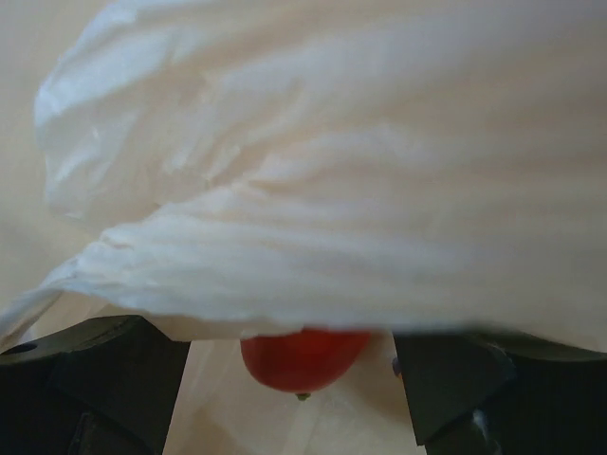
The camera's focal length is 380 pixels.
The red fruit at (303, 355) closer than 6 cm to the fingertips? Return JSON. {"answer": true}
